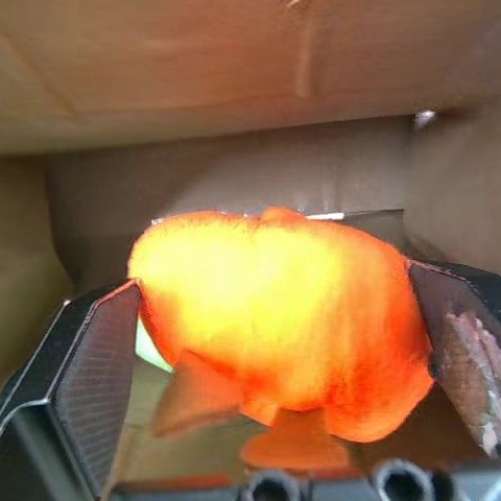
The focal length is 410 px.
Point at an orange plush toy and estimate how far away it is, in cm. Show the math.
Position in the image: (282, 315)
Edge pixels: (157, 346), (424, 330)
Apparent size = sqrt((424 - 157)^2 + (346 - 330)^2) = 267 px
Physical size: about 6.4 cm
Depth = focal length * physical size / apparent size = 410 * 6.4 / 267 = 9.8 cm
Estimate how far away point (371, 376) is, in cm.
9.0
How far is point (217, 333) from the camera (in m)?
0.09
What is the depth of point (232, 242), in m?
0.10
